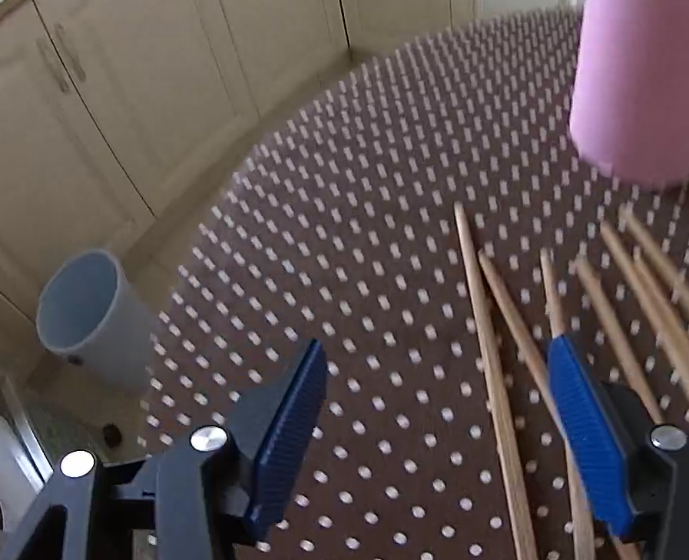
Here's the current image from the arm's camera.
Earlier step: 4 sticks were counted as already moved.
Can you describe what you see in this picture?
My gripper with blue finger pads is over a brown table covering with white dots, where several thin wooden sticks lie near a pink container, with pale cupboards and a bin beyond.
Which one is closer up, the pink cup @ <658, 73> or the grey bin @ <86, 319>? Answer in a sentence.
From the camera's viewpoint, the closer of the pink cup @ <658, 73> and the grey bin @ <86, 319> is the pink cup.
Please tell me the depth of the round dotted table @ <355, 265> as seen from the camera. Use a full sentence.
The distance from the camera to the round dotted table @ <355, 265> comes out to 21.1 cm.
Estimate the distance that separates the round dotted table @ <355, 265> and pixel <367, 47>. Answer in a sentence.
A string stretched from the round dotted table @ <355, 265> to pixel <367, 47> would measure 140.2 cm.
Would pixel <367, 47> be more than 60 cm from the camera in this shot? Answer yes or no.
Yes.
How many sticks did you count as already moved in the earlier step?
4 sticks
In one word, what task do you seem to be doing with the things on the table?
Tidying
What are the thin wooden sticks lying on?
A brown dotted tablecloth
